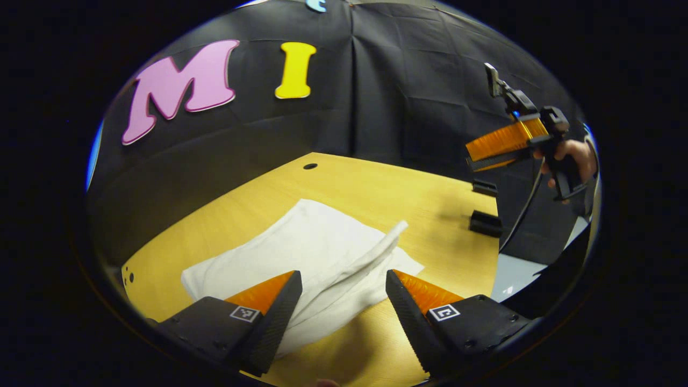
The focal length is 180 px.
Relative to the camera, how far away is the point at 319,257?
0.238m

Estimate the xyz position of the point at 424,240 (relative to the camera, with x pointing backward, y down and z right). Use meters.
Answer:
(-0.259, 0.085, 0.136)

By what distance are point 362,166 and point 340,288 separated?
0.424 meters

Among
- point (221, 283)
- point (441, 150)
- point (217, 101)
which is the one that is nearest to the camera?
point (221, 283)

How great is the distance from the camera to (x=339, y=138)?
2.453 ft

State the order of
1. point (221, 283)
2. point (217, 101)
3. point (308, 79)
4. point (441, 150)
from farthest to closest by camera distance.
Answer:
point (441, 150)
point (308, 79)
point (217, 101)
point (221, 283)

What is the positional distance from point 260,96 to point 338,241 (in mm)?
466

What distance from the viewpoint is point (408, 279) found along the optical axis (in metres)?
0.108

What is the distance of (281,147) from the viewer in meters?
0.527

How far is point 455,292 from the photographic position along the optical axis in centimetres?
16.2

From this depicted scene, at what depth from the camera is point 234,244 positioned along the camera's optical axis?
0.268 metres

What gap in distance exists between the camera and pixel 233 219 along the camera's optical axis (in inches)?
13.32

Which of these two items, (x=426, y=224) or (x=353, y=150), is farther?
(x=353, y=150)

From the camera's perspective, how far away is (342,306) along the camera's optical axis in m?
0.169

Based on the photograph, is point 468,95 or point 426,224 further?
point 468,95

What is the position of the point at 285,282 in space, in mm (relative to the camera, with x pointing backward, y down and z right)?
(-106, 72, -43)

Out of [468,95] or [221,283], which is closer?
[221,283]

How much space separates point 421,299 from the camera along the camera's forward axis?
0.078 m

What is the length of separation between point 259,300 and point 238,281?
17.6 centimetres

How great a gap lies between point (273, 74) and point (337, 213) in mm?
476

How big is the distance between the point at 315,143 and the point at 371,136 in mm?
293

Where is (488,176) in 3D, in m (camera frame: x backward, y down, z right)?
(-0.687, -0.122, 0.793)

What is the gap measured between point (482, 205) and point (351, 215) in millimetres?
318
